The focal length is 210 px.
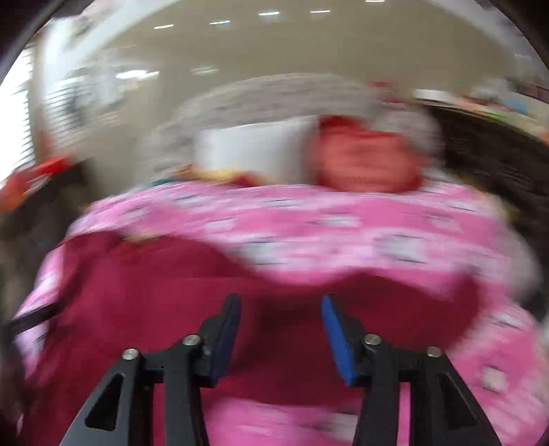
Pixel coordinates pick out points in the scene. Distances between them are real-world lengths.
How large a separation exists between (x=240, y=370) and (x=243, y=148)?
2.357 ft

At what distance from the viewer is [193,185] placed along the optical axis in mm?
490

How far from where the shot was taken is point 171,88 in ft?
3.13

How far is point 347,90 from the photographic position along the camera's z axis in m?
0.74

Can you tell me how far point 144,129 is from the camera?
3.567 ft

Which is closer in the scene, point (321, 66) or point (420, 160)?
point (420, 160)

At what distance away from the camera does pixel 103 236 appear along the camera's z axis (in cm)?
27.3

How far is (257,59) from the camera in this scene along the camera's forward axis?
0.85m

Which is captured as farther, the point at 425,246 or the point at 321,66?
the point at 321,66

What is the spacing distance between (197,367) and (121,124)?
1.64m

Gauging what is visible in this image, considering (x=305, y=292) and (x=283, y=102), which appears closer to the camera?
(x=305, y=292)

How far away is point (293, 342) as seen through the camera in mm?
152

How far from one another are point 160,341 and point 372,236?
0.876 ft

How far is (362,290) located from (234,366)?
0.13m

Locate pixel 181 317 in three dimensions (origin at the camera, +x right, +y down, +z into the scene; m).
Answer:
(-0.089, 0.088, 0.177)

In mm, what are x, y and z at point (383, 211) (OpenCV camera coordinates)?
(156, -19, 279)

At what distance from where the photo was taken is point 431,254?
21.0cm
